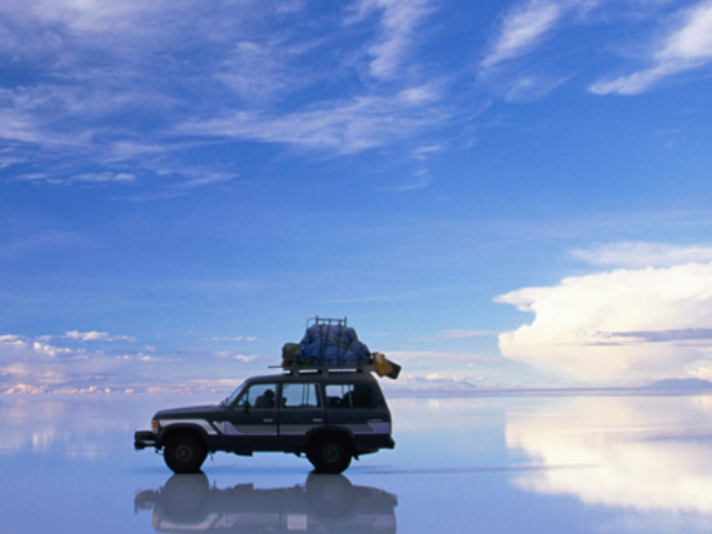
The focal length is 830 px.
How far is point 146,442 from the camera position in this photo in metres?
18.8

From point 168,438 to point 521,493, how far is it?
7.81 metres

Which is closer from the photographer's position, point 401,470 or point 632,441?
point 401,470

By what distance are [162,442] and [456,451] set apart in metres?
8.61

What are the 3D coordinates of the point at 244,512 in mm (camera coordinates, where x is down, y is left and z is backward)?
(3957, 1821, -13559)

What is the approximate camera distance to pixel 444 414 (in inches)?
1937

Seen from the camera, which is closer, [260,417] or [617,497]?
[617,497]

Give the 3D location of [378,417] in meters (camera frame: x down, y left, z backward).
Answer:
(3.39, -0.48, -19.07)

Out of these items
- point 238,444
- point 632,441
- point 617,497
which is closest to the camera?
point 617,497

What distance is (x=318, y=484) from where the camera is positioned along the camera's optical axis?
17073mm

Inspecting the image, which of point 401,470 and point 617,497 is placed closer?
point 617,497

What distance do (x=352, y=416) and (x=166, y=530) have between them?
7.67m

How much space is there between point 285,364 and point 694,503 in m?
8.96

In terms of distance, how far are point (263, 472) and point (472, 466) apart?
4812 millimetres

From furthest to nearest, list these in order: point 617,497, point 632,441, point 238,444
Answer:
1. point 632,441
2. point 238,444
3. point 617,497

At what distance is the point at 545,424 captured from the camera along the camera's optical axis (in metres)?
36.3

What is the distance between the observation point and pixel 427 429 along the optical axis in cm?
3406

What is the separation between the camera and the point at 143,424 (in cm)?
3795

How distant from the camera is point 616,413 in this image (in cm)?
4911

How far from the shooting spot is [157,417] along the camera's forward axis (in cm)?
1887

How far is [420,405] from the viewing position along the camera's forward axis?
68456 millimetres

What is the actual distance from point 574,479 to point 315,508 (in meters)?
6.00

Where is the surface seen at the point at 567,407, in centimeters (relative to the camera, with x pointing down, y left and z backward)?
(995, -1481, -6172)
